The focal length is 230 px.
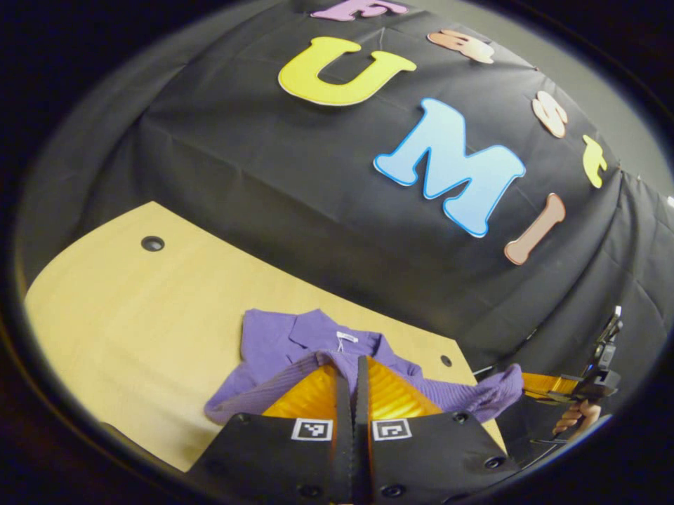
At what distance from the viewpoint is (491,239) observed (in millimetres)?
611

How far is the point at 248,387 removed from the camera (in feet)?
0.84

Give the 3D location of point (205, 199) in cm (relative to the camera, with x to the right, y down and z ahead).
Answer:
(-39.4, -18.0, 57.2)

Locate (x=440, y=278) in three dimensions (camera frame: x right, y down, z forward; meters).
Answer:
(0.336, 0.094, 0.671)

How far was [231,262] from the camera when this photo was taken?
1.725ft

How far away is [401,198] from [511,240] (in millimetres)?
448

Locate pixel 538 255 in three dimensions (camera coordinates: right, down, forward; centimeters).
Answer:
(79.6, 0.7, 62.4)

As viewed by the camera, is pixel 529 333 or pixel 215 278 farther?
pixel 529 333

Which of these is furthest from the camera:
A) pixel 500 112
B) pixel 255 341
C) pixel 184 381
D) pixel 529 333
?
pixel 529 333

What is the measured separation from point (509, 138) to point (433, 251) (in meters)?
0.53

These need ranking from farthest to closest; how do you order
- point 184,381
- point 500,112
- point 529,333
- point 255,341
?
point 529,333, point 500,112, point 255,341, point 184,381

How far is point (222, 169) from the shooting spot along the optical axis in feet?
1.77

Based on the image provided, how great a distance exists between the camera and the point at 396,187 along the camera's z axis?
0.56 metres

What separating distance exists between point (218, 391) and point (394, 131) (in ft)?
2.41

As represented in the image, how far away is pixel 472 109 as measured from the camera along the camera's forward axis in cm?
45.2

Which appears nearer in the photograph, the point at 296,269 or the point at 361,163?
the point at 361,163

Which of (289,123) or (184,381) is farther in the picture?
(289,123)

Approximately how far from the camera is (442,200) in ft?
1.88

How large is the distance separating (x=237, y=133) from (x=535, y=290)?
1285 mm

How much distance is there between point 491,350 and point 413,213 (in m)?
0.82

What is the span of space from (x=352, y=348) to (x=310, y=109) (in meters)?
0.69

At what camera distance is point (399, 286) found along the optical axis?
0.68m

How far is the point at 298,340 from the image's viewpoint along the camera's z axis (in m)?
0.41
